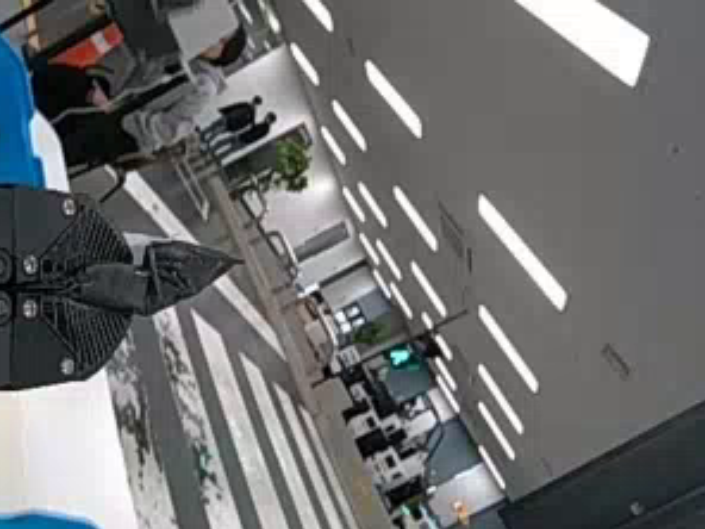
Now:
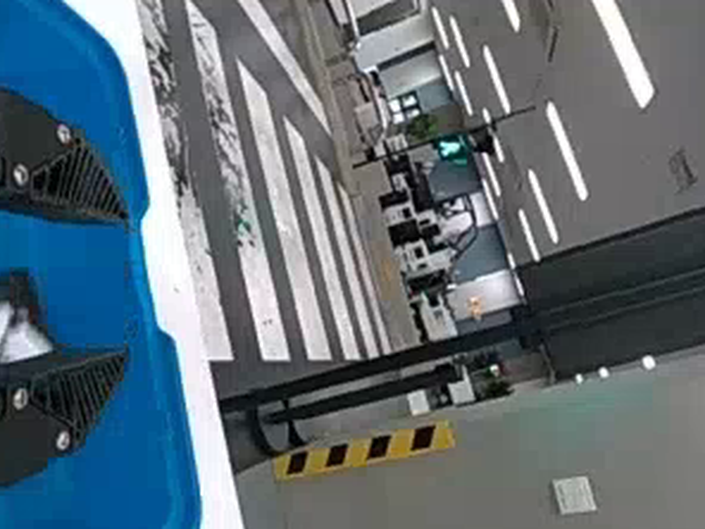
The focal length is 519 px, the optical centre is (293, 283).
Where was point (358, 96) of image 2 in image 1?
[306, 316]
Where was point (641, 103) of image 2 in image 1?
[558, 305]
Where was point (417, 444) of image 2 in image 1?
out of view
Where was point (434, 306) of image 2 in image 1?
[418, 519]
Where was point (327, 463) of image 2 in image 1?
out of view
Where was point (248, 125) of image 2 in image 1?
[206, 370]
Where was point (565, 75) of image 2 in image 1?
[486, 282]
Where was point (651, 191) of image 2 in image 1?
[595, 379]
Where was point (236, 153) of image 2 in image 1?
[196, 402]
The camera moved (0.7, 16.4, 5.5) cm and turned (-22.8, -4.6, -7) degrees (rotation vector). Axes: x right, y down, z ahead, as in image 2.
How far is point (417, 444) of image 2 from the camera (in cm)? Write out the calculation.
In image 1: out of view, so can't triangulate
Estimated depth ≈ 212.5 cm
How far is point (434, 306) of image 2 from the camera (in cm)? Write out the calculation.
In image 1: (418, 519)
Lens distortion: small
Corrected for the turn = (418, 519) rotated by (22.8, 4.6, 7) degrees = (434, 315)
Parallax in y = 315 - 306 = 9 px, too small to triangulate
Estimated depth ≈ 922.6 cm
